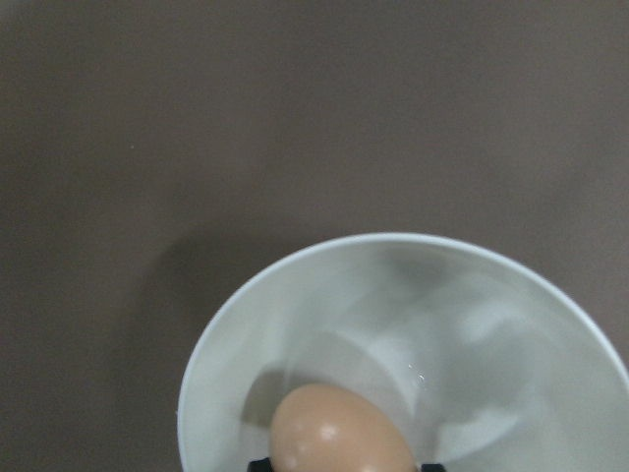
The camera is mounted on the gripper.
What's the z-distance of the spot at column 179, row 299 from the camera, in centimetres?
~18.0 centimetres
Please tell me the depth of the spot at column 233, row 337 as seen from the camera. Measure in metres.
~0.165 metres
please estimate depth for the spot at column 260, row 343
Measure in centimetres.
~16.7 centimetres
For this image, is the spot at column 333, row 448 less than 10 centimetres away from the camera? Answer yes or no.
no
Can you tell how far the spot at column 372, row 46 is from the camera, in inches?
~6.8 inches
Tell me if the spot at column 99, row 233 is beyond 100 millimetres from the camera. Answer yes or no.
yes
